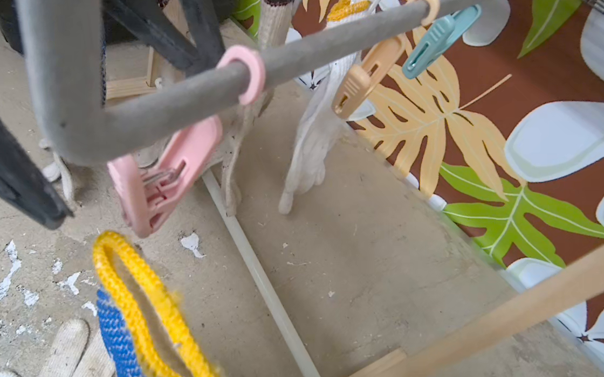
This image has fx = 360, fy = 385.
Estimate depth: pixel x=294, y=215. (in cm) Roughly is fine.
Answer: 46cm
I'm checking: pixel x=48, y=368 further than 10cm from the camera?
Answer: Yep
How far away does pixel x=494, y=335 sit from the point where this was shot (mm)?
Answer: 188mm
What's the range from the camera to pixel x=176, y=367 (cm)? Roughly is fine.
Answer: 9cm
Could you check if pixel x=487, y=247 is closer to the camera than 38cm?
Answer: Nope
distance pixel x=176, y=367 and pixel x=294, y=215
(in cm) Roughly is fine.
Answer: 37cm
